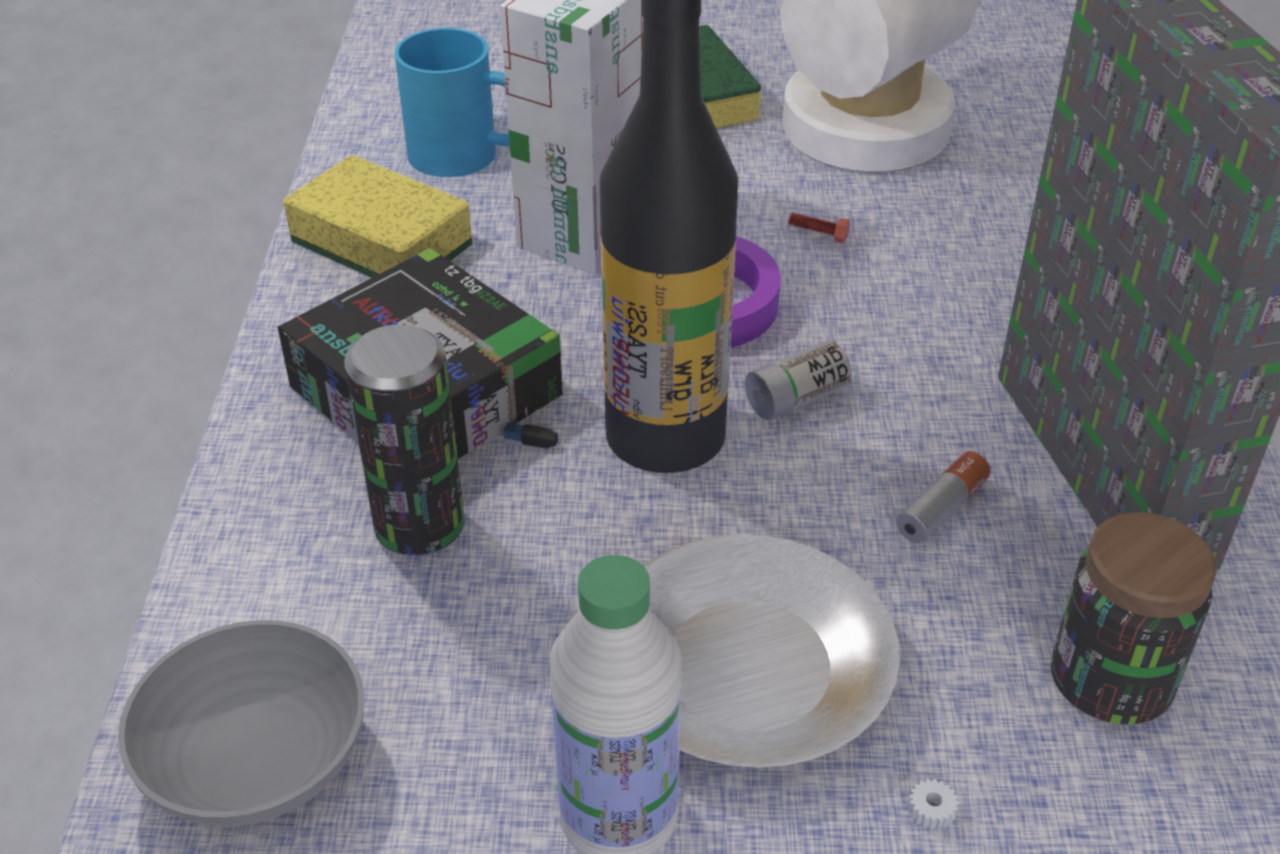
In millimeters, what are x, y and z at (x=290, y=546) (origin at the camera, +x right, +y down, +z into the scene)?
(-203, 69, 863)

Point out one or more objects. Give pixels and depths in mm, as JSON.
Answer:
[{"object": "sponge", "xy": [375, 217], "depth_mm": 1045}, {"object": "bowl", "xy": [242, 722], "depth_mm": 765}]

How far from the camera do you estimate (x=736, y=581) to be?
830 millimetres

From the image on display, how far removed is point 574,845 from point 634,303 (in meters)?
0.293

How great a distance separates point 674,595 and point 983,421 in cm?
25.2

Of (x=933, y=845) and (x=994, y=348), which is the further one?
(x=994, y=348)

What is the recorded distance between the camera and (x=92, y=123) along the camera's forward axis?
2429mm

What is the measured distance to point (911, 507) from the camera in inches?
33.76

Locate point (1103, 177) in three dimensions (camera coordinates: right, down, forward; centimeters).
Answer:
(24.9, -13.4, 79.8)

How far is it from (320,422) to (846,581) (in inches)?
13.83

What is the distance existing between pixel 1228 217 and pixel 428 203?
0.563 meters

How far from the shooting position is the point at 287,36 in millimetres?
2648

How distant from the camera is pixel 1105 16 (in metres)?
0.769

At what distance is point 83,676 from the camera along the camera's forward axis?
5.213ft

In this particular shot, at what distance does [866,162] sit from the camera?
3.756 feet

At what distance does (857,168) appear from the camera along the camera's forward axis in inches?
45.26

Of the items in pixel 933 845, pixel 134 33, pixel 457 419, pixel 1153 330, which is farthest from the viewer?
pixel 134 33

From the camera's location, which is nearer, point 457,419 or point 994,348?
point 457,419
